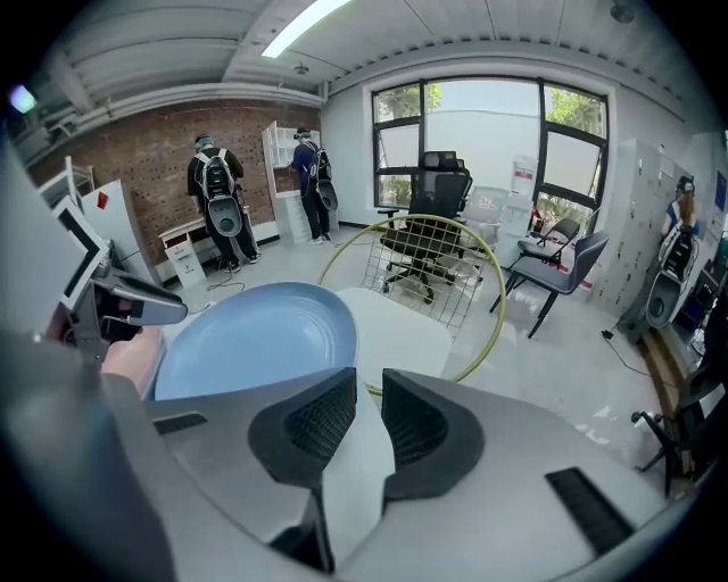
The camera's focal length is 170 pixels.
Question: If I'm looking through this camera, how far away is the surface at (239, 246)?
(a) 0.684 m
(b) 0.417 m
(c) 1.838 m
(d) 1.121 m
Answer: c

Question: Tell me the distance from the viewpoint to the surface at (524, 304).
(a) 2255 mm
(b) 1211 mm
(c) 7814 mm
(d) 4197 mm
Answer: b

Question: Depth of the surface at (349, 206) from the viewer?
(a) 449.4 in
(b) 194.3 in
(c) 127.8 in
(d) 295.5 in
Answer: c

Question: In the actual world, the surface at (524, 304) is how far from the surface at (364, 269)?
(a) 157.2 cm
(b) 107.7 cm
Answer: a

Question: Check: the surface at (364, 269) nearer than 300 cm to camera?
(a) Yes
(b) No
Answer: a

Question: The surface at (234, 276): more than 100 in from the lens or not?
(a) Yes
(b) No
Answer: b

